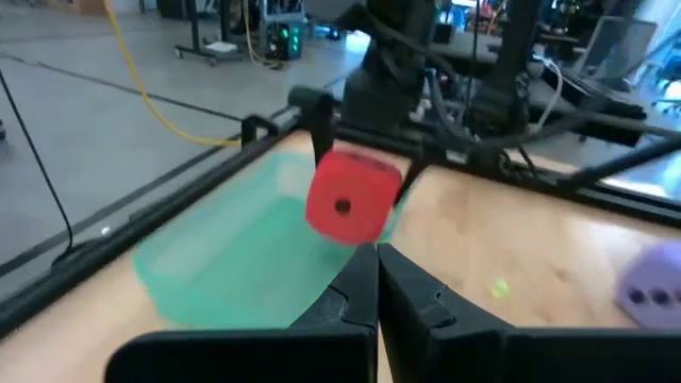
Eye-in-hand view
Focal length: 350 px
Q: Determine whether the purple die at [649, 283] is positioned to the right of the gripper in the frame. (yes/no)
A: yes
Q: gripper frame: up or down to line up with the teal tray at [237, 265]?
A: down
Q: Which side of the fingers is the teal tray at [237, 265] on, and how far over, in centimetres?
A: left 12.4 centimeters
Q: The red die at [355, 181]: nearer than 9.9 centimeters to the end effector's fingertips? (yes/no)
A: no
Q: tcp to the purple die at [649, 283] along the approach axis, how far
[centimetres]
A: about 20.7 centimeters
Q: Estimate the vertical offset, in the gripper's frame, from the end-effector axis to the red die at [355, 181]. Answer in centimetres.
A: down 3.9 centimeters
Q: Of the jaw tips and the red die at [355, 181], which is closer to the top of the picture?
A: the red die at [355, 181]
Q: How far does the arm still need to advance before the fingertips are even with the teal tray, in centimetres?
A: about 22.4 centimeters
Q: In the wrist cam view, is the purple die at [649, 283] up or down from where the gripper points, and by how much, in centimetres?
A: down 15.1 centimeters
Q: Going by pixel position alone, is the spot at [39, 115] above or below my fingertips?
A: above
